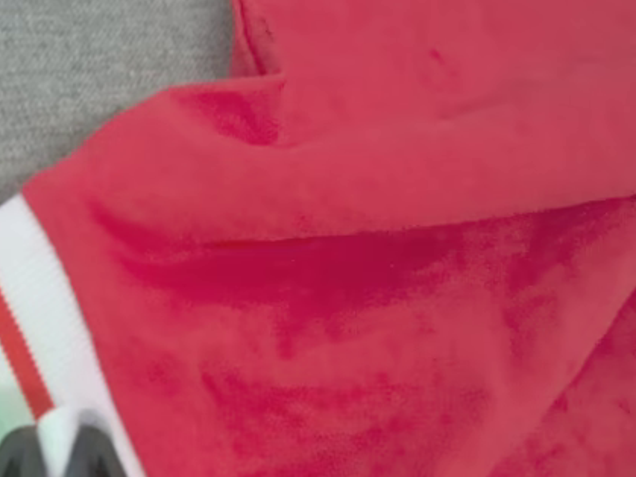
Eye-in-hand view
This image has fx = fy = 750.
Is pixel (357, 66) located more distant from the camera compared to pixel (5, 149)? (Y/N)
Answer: Y.
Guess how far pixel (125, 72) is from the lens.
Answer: Roughly 17cm.
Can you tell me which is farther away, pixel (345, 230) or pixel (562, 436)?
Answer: Pixel (562, 436).
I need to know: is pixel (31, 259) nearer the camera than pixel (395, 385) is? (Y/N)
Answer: Y.
